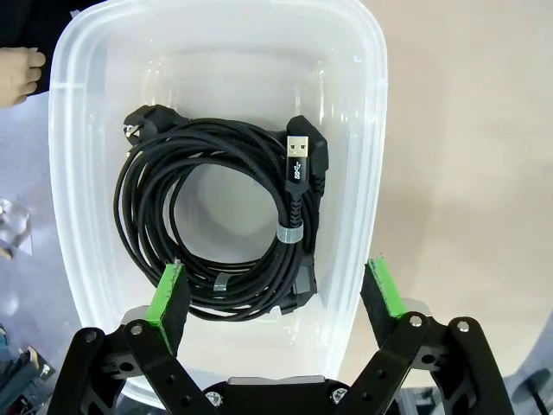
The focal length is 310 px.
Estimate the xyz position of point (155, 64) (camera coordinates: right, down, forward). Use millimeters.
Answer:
(-105, -129, 239)

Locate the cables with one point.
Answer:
[217, 225]

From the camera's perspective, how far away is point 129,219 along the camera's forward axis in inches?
9.63

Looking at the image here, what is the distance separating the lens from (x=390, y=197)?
281mm

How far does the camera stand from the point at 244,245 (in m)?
0.29

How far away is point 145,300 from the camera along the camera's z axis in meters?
0.31

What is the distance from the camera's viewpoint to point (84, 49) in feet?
0.54

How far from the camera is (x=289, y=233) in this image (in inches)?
8.75

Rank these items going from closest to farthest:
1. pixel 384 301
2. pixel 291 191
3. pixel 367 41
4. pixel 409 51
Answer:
pixel 384 301 < pixel 367 41 < pixel 291 191 < pixel 409 51

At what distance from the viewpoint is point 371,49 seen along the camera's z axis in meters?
0.14

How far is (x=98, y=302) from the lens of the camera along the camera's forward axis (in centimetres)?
23.4

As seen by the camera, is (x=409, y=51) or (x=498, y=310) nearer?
(x=409, y=51)

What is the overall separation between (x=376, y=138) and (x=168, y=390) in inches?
5.86

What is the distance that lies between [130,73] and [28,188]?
1617mm

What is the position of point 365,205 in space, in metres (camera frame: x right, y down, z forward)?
(0.050, -0.004, 0.170)

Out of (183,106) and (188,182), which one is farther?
(188,182)

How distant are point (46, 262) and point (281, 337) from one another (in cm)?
174.9

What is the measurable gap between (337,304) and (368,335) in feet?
0.57
